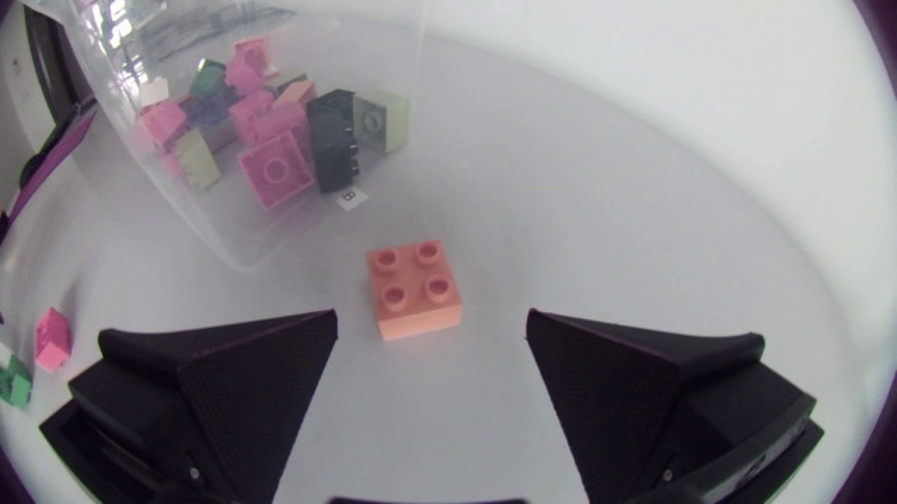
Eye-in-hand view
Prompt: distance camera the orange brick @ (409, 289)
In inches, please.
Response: 4.6 inches

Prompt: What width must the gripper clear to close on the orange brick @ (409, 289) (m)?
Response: 0.031 meters

